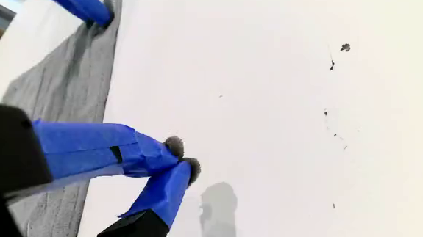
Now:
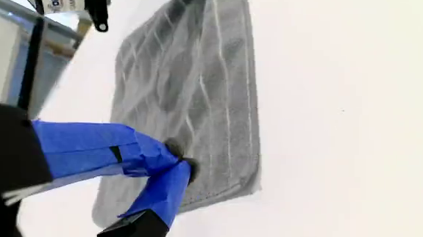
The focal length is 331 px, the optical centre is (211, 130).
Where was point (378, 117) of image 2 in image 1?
[242, 107]
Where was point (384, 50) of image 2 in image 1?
[257, 37]
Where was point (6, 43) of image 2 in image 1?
out of view
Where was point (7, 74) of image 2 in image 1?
out of view
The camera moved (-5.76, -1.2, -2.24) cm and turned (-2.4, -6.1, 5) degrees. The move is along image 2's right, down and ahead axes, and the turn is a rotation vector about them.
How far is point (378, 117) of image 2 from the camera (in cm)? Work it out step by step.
Same point in image 1: (242, 107)
Lens distortion: small
With the camera's turn undone = (242, 107) rotated by (2.4, 6.1, -5) degrees = (275, 88)
Parallax in x = 275 − 378 = -103 px
Pixels from centre = 275 − 211 = 64 px
Depth = (focal length × move right − pixels from centre × move ahead) ÷ parallax = (331 × (-5.76) − 64 × (-2.24)) ÷ (-103) = (-1906.56 − (-143.36)) ÷ (-103) = -1763.2 ÷ (-103) = 17.1 cm
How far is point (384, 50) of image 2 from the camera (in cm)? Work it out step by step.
Same point in image 1: (257, 37)
Lens distortion: small
With the camera's turn undone = (257, 37) rotated by (2.4, 6.1, -5) degrees = (285, 14)
Parallax in x = 285 − 384 = -99 px
Pixels from centre = 285 − 211 = 74 px
Depth = (focal length × move right − pixels from centre × move ahead) ÷ parallax = (331 × (-5.76) − 74 × (-2.24)) ÷ (-99) = (-1906.56 − (-165.76)) ÷ (-99) = -1740.8 ÷ (-99) = 17.6 cm
